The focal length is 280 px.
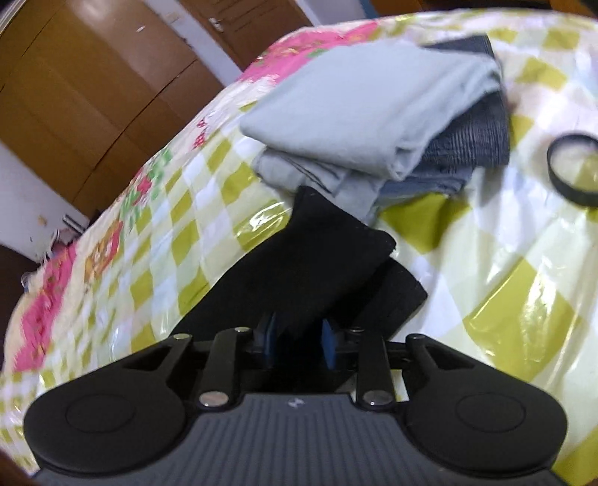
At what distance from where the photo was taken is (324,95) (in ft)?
0.725

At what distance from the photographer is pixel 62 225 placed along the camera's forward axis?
147.8 cm

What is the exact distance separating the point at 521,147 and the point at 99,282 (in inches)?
32.66

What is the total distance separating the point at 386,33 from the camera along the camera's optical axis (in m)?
0.448

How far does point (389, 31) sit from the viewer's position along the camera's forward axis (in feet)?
1.455

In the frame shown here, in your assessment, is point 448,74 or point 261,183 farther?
point 261,183

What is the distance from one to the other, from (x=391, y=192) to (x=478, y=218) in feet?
0.225

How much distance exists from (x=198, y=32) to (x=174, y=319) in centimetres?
279.5

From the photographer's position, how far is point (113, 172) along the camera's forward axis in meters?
1.937

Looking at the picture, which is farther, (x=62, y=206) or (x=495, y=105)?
(x=62, y=206)

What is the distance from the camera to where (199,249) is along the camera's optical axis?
12.87 inches

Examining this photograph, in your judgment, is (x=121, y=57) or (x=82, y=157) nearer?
(x=121, y=57)

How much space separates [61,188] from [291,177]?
267.3cm

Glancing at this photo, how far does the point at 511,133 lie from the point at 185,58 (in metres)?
2.336

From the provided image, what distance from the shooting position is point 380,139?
158mm

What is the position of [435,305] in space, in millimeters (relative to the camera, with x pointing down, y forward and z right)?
(34, 146, 81)

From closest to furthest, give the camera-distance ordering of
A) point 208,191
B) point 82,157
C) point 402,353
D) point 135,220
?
point 402,353 → point 208,191 → point 135,220 → point 82,157

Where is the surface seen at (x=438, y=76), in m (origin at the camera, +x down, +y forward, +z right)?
(-0.129, 0.160, 0.107)

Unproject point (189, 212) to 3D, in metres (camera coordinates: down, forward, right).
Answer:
(-0.057, 0.417, -0.171)

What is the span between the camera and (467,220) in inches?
6.38

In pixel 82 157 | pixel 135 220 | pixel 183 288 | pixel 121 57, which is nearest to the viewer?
pixel 183 288

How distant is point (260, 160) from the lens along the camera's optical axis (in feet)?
0.896

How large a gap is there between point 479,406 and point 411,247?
0.473 ft
